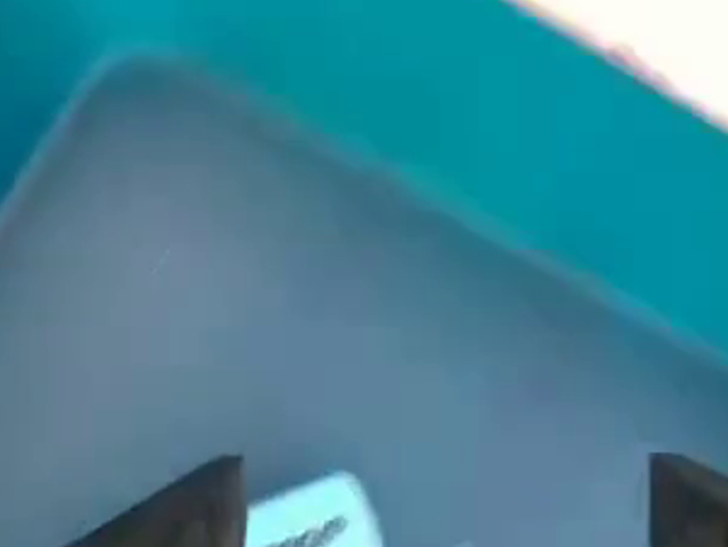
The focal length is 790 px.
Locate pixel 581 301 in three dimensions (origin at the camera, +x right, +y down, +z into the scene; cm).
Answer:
(5.6, 0.7, 20.1)

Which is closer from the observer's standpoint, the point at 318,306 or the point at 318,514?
the point at 318,514

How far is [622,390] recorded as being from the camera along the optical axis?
198mm

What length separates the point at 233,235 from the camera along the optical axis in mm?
182

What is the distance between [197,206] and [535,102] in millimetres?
78

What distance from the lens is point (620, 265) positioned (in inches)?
7.66

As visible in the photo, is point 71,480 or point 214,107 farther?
point 214,107

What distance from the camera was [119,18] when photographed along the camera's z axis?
0.179 m

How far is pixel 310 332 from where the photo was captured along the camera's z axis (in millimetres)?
181

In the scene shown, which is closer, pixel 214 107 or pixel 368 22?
pixel 368 22

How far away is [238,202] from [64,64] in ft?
0.157

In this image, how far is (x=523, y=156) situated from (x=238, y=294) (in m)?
0.071

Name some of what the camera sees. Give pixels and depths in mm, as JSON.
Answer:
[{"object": "teal tray", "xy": [605, 192], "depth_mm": 176}]

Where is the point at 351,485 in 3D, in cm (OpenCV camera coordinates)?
(-0.3, 4.5, 16.4)

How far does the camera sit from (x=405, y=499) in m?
0.176

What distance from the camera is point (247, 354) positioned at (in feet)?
0.576

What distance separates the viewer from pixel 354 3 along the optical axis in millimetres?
159

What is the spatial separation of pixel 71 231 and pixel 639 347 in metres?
0.142
